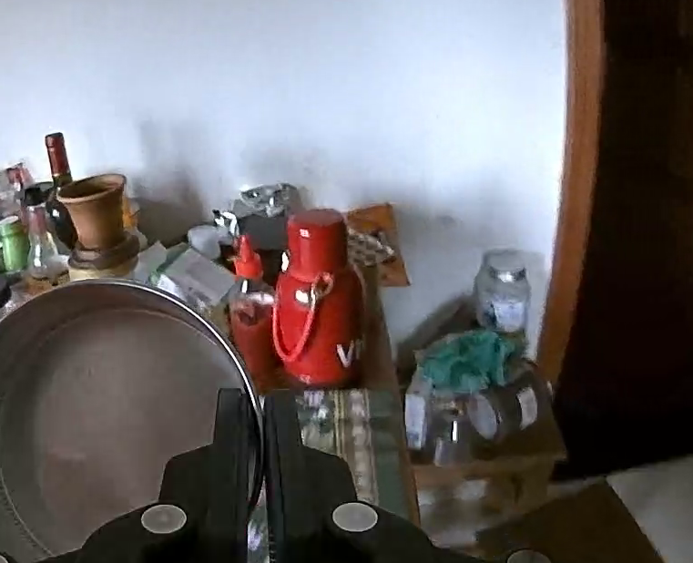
For this image, determine the depth of the round metal lid at 88,414. (Unit: cm)
Relative to the camera, the round metal lid at 88,414 sits at a depth of 12.4 cm.
In three-dimensional space, how far apart are the closed red flask at 318,294 and point 219,436? (Unit: cm)
distance from the closed red flask at 318,294 to point 219,436 is roughly 47.1 cm
Say which is nearer to the lens: the closed red flask at 318,294 or point 151,182.
Of the two, the closed red flask at 318,294 and point 151,182, the one nearest the camera is the closed red flask at 318,294.
What's the range from the camera to point 506,60? (Unit: cm)
The camera sees point 506,60 at a depth of 81.4 cm.
